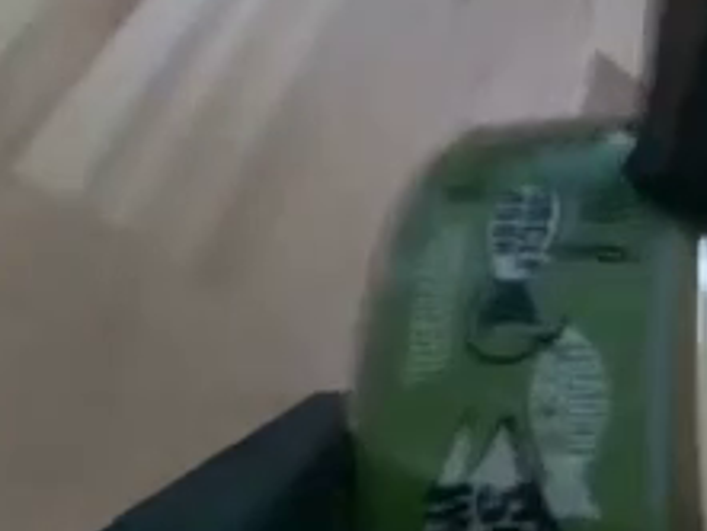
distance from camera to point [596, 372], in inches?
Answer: 3.4 inches
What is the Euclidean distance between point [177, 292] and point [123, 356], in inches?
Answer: 0.6 inches
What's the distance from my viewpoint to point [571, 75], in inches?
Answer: 9.4 inches
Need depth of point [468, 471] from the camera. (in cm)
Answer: 8.9 centimeters
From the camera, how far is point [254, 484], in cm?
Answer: 8.2 centimeters
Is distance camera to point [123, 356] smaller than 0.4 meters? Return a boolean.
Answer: true
